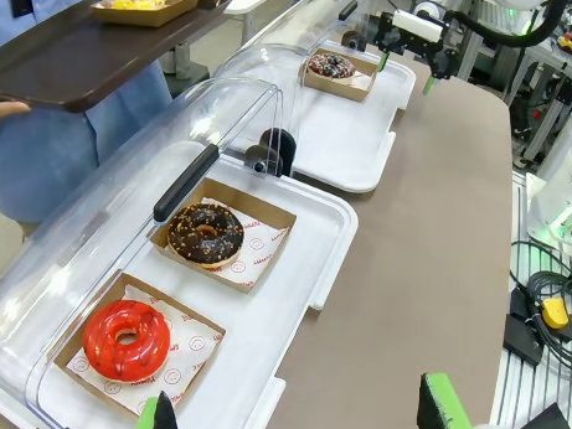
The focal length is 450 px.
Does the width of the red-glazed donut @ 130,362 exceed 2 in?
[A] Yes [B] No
[A]
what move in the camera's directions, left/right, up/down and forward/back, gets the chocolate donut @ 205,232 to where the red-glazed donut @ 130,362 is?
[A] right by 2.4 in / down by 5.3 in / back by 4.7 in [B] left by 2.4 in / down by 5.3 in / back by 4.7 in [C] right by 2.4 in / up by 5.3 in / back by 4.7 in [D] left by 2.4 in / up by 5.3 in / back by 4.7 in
[B]
